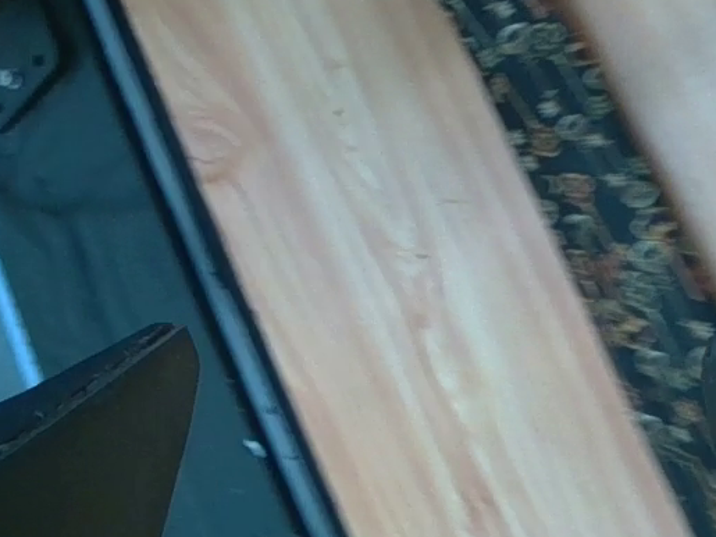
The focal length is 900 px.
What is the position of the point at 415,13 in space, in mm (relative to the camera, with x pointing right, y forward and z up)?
(21, 324, 93)

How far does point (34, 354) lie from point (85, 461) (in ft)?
1.259

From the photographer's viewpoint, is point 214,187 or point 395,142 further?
point 214,187

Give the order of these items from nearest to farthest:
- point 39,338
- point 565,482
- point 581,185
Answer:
point 581,185 < point 565,482 < point 39,338

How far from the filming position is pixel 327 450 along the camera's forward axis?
1.197 feet

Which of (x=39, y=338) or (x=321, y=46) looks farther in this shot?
(x=39, y=338)

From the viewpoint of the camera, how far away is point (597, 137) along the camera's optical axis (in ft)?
0.897

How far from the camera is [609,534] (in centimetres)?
29.3

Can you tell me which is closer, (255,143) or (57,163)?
(255,143)

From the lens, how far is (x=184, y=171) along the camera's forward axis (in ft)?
1.322

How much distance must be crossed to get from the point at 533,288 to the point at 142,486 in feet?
0.641

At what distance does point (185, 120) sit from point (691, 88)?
8.79 inches

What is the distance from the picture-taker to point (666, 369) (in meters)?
0.266

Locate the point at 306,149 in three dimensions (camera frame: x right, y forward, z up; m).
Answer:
(-0.019, 0.360, 0.048)

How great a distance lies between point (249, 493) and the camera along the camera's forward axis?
391 mm

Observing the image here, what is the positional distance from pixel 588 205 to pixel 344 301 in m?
0.114

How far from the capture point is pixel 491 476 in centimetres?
31.9

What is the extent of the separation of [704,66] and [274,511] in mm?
247

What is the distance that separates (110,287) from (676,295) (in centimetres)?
27.2

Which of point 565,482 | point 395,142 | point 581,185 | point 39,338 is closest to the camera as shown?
point 581,185

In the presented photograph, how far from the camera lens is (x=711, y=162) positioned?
263 mm

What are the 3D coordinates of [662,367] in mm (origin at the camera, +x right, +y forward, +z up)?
(93, 267, -30)

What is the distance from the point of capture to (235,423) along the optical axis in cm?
39.3
